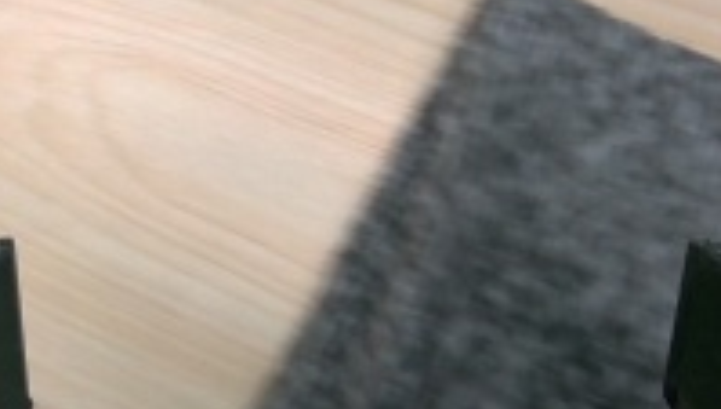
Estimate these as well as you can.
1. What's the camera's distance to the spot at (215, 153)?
~6.8 inches
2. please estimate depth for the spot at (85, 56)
~7.1 inches
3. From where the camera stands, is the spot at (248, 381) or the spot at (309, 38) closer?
the spot at (248, 381)
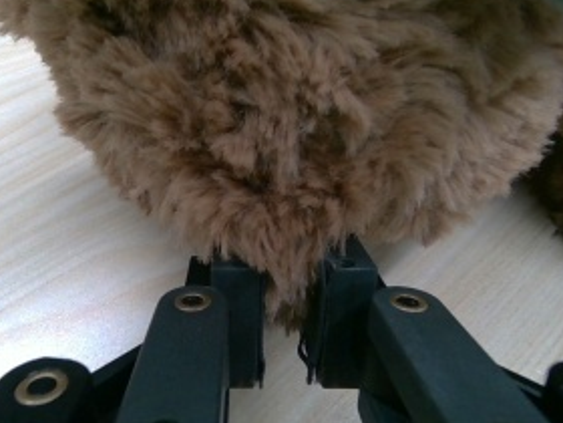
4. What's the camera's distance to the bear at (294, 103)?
~2.9 inches
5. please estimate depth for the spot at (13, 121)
~7.1 inches
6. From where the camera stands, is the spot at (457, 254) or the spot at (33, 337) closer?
the spot at (33, 337)
